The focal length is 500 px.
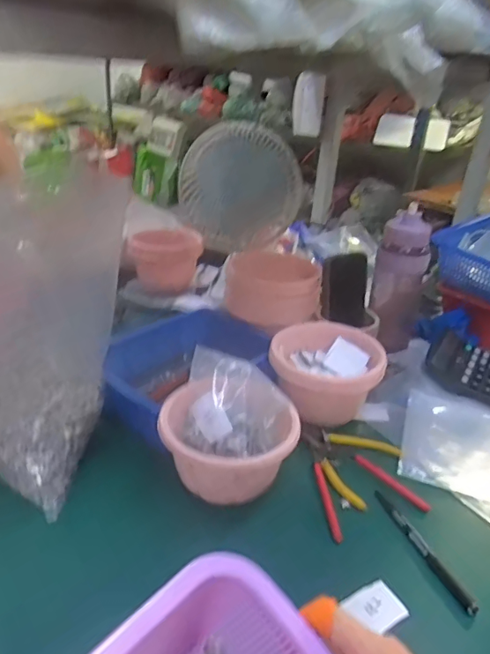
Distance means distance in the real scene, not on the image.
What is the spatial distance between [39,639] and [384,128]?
8.068 ft

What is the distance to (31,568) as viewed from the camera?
47.1 centimetres

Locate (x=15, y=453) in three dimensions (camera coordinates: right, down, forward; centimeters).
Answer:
(-24.3, 13.4, 52.9)

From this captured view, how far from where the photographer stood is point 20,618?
1.416 ft

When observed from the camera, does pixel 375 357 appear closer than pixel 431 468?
No

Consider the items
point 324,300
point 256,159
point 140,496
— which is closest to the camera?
point 140,496

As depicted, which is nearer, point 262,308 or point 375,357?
point 375,357

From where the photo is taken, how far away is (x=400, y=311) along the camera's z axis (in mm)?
861

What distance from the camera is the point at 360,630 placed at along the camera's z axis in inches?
11.92

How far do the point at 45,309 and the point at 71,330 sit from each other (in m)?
0.040

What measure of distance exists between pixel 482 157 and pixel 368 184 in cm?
190.8

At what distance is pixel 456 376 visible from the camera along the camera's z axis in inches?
30.39

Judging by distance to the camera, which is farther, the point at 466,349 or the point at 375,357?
the point at 466,349

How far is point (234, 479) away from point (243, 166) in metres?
0.584

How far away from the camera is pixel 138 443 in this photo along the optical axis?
61.9cm

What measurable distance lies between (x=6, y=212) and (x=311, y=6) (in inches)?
12.34

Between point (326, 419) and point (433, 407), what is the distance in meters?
0.157

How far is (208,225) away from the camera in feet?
3.239

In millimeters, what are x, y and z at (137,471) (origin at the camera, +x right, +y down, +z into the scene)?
(-127, 171, 589)

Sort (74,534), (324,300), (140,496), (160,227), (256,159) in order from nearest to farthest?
1. (74,534)
2. (140,496)
3. (324,300)
4. (256,159)
5. (160,227)

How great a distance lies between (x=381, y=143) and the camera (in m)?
2.469

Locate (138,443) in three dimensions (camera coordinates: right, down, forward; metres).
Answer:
(-0.132, 0.145, 0.619)

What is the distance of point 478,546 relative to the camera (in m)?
0.530
